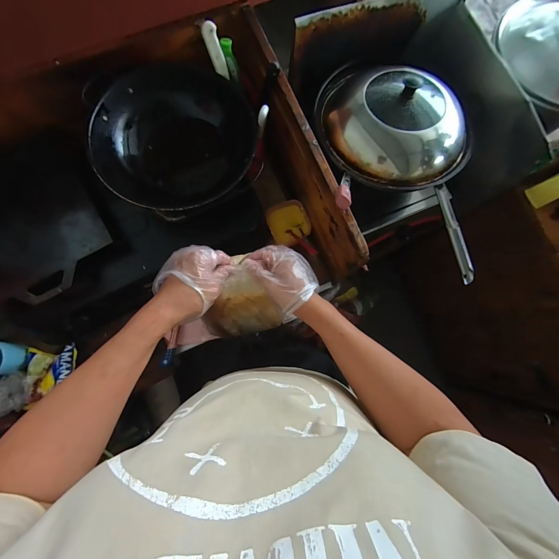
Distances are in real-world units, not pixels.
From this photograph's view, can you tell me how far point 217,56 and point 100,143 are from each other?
277 mm

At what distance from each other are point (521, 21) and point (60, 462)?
3.872 feet

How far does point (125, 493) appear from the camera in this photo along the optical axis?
0.648 ft

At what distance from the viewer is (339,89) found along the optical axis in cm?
63.3

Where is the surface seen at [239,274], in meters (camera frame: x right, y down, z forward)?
(-0.065, -0.009, 0.457)

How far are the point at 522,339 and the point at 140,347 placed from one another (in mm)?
1032

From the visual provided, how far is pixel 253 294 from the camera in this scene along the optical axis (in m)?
0.492

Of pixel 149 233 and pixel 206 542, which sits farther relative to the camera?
pixel 149 233

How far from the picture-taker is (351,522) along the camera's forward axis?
174mm

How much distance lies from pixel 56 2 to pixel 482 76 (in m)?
0.847

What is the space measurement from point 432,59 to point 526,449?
3.930ft

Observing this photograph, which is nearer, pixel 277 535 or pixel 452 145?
pixel 277 535

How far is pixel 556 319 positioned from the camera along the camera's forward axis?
2.447 feet

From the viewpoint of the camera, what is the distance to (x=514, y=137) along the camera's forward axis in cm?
59.6

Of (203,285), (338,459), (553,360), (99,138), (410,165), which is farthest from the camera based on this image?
(553,360)

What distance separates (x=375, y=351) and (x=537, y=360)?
2.539 feet

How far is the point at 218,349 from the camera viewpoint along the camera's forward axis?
121.8 centimetres

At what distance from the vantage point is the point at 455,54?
25.46 inches

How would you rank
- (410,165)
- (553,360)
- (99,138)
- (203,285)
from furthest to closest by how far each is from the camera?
(553,360) → (410,165) → (99,138) → (203,285)

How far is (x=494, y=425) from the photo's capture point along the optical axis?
3.426 feet

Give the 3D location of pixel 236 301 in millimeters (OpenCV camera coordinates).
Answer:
(-74, 37, 486)

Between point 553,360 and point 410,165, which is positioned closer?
point 410,165

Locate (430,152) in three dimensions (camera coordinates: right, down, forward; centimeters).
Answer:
(31.4, -26.4, 59.3)
